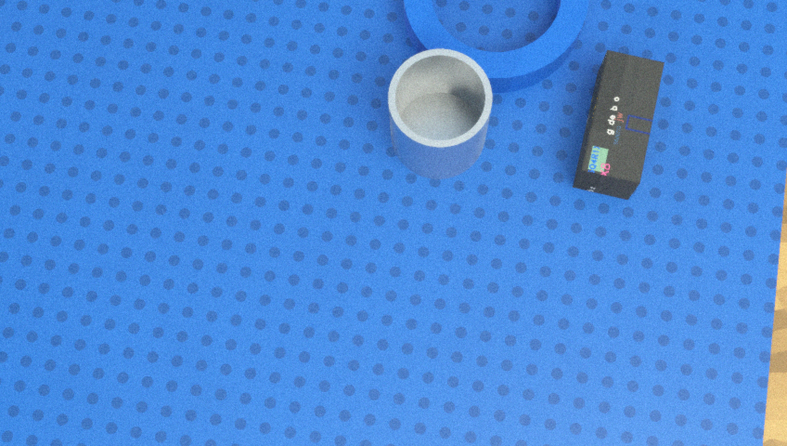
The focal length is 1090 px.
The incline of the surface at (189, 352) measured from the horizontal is 0°.
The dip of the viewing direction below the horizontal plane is 76°.
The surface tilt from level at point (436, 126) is 0°.
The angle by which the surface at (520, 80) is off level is 90°.
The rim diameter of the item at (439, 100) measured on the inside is 4.8 cm.
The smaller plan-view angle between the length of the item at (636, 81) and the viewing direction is 19°.
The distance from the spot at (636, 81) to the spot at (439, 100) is 11.3 cm.
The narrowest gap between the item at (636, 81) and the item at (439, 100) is 5.5 cm.
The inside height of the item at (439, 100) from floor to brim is 5.6 cm.
